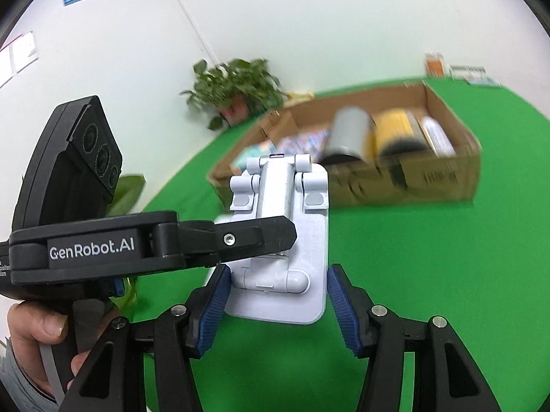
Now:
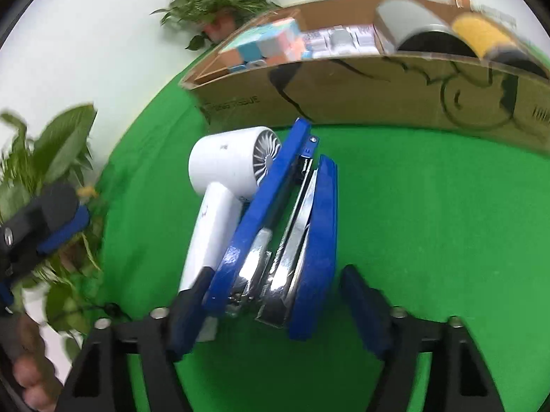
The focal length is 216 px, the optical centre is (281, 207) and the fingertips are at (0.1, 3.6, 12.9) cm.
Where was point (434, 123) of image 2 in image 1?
[352, 202]
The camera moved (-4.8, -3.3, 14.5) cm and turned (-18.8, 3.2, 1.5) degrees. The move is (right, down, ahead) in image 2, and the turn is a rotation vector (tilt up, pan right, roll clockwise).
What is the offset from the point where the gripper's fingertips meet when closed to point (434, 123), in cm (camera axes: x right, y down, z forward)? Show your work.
In image 1: (352, 202)
Lens distortion: too large to triangulate
Depth by eye ≈ 14.1 cm
Right of the camera ≈ 13.1 cm
Down from the camera ≈ -7.2 cm
From the fingertips = (right, down, depth) - fingertips = (13.1, -7.2, 14.1) - (0.1, 3.6, 12.9) = (13.0, -10.8, 1.2) cm
Between the fingers? no
